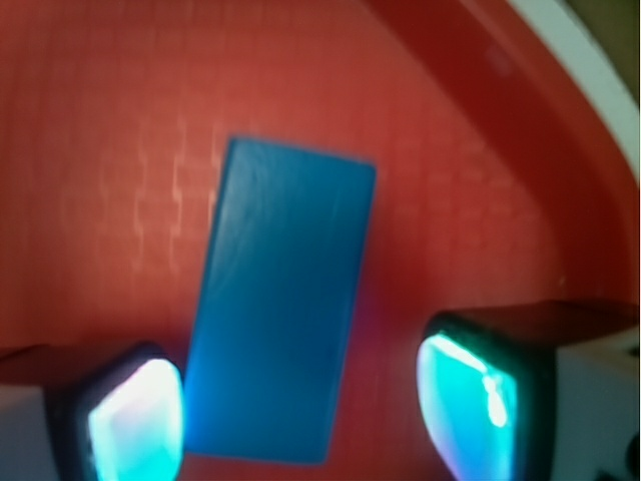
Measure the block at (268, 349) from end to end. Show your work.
Actual span: about 7.9 cm
Opposite edges: (249, 458), (303, 149)
Apparent span = sqrt((303 - 249)^2 + (458 - 149)^2) = 314 px
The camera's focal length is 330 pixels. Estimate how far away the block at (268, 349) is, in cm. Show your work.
Depth = focal length * actual span / apparent span = 330 * 7.9 / 314 = 8.3 cm
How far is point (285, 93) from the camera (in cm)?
9.8
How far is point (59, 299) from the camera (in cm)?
9.3
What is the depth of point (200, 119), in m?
0.097
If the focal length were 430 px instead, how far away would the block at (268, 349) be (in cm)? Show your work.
Depth = focal length * actual span / apparent span = 430 * 7.9 / 314 = 10.8 cm
